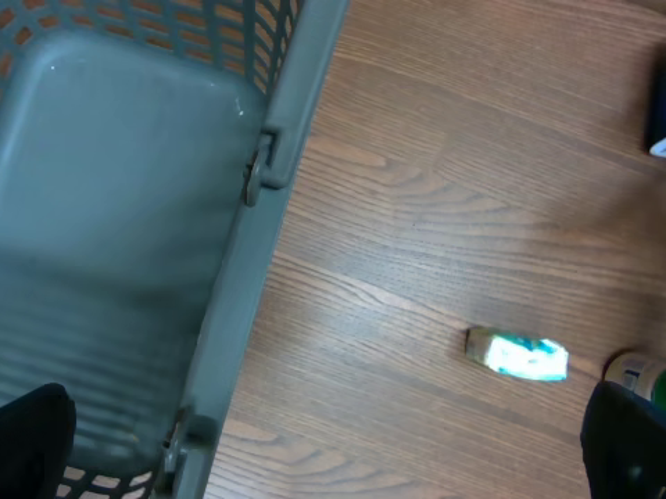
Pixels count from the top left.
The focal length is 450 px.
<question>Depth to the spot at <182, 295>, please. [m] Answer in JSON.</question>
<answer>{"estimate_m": 0.392}</answer>
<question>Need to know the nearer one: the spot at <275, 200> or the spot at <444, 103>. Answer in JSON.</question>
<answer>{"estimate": "spot at <275, 200>"}</answer>
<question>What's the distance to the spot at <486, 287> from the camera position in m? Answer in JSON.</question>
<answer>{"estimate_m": 0.453}</answer>
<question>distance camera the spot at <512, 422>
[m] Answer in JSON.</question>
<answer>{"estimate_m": 0.446}</answer>
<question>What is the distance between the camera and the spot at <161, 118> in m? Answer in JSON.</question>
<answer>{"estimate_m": 0.402}</answer>
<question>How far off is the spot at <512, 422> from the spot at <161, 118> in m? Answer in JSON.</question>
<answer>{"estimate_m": 0.441}</answer>
